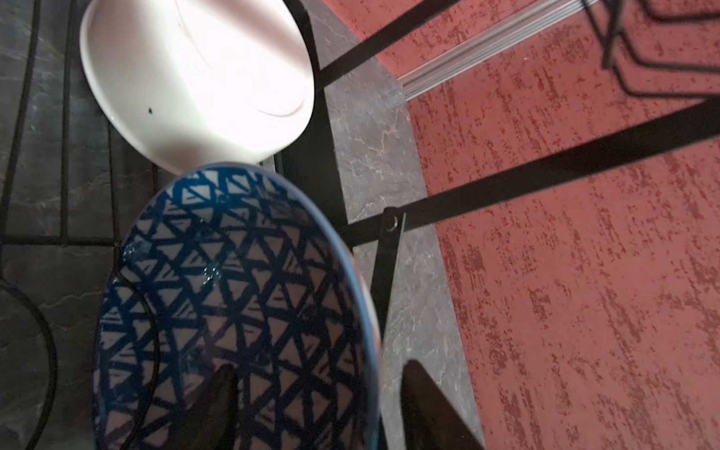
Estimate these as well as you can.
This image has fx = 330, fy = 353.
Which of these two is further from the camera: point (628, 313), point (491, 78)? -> point (491, 78)
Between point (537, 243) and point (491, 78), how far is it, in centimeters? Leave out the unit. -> 28
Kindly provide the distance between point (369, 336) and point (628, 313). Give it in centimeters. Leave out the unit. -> 54
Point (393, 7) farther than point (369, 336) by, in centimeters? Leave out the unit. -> 41
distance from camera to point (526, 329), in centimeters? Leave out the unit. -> 55
